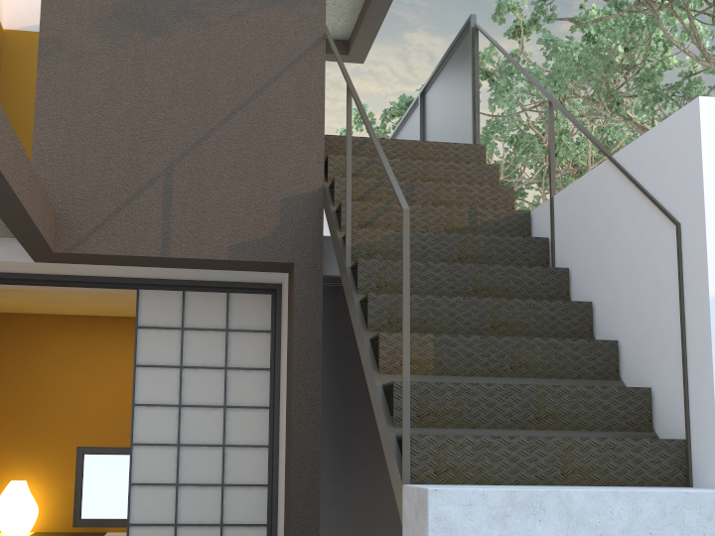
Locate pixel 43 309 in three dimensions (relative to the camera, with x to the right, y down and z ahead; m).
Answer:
(-2.93, 0.38, 8.02)

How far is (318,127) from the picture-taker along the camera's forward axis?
217 inches

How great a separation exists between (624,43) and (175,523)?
6903mm

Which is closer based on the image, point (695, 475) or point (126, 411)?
point (695, 475)

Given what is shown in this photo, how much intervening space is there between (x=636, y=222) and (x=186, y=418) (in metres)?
3.19

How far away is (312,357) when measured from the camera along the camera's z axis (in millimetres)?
5207

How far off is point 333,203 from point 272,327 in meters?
1.16

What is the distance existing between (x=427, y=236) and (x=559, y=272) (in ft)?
2.32

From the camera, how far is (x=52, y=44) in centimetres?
529

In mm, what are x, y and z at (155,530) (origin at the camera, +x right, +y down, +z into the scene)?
(-1317, 1713, 5560)

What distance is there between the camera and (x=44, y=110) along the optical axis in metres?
5.20

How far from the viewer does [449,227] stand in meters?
5.03

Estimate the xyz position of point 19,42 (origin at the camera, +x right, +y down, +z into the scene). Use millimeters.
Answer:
(-3396, -2267, 8793)

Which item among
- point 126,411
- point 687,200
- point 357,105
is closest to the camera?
point 687,200

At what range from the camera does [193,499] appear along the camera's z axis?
5647 millimetres

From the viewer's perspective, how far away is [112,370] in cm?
831

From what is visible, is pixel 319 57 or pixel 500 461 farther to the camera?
pixel 319 57

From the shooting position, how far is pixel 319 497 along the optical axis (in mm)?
5046

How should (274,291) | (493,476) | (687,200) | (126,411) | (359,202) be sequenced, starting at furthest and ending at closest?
(126,411)
(274,291)
(359,202)
(687,200)
(493,476)

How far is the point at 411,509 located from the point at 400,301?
1.28 m

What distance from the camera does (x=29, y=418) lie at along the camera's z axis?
8.06 metres

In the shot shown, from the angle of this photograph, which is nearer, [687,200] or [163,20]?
[687,200]

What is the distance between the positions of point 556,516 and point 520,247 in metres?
2.12
